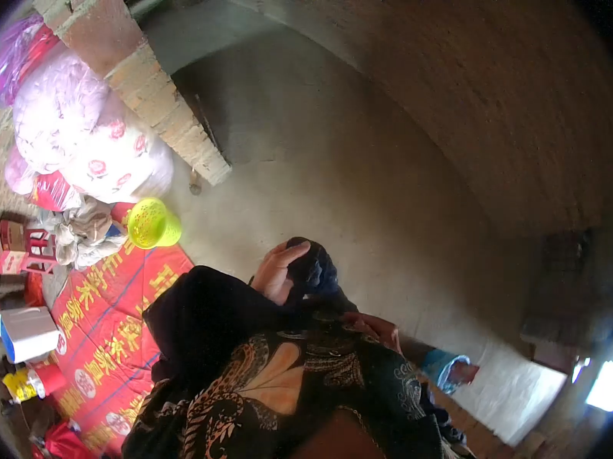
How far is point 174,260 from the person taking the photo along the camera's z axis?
1285 mm

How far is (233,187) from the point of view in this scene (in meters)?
1.361

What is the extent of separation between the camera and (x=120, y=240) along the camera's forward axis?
123.7 cm

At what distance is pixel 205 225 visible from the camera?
51.46 inches

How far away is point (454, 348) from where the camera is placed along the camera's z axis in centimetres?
127.7

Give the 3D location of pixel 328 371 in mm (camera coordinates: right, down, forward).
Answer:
(24, 144, 205)

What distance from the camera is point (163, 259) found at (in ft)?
4.244

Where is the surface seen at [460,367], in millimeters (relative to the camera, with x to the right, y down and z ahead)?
(963, 842, 1026)

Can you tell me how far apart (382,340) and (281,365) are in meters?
0.192

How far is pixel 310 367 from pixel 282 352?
0.124 ft

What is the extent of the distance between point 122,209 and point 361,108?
1730 mm

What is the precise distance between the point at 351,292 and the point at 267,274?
1105mm

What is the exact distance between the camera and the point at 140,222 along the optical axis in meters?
1.044

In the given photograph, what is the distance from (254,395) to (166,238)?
119.5 cm

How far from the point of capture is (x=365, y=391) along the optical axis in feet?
0.628

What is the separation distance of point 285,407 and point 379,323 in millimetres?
241

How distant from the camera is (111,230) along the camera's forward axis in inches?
46.02

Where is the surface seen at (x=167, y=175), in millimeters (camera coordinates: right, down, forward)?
(-829, -330, 1206)
